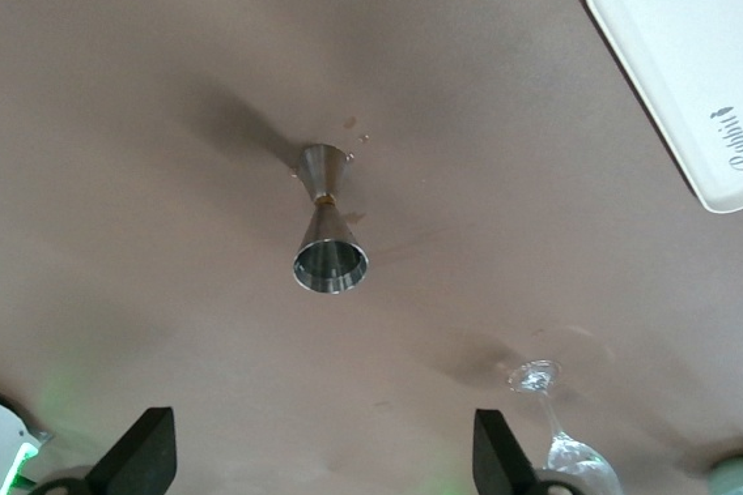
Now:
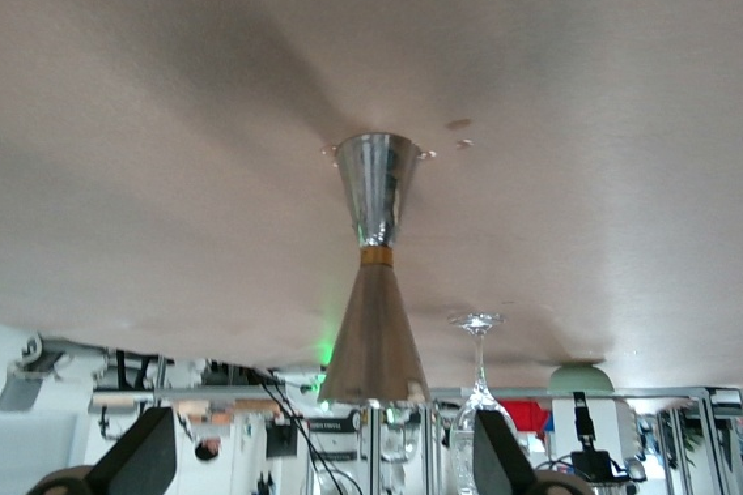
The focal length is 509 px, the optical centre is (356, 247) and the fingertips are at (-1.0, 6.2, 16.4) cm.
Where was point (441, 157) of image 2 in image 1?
[358, 156]
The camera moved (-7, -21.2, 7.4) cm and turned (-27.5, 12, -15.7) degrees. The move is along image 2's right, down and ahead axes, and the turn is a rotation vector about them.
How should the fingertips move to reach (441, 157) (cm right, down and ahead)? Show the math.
In image 1: (358, 156)
Lens distortion: small
Without the rotation = (358, 156) rotated by (27.5, -12, 15.7) degrees = (308, -159)
Shift in y = -159 - 157 = -316 px
Pixels from centre = -159 - 247 = -406 px
Depth = (focal length × move down - pixels from centre × move ahead) / shift = (509 × (-21.2) - (-406) × 7.4) / (-316) = (-10790.8 - (-3004.4)) / (-316) = -7786.4 / (-316) = 24.6 cm
Right of the camera = (x - centre x) × depth / focal length = (441 - 356) × 24.6 / 509 = 4.1 cm
Down from the camera = (y - centre y) × depth / focal length = (157 - 247) × 24.6 / 509 = -4.3 cm
Offset = (right, down, depth) - fingertips = (4.1, -4.3, 24.6) - (-1.0, 6.2, 16.4) = (5.1, -10.5, 8.2) cm
Between the fingers? no
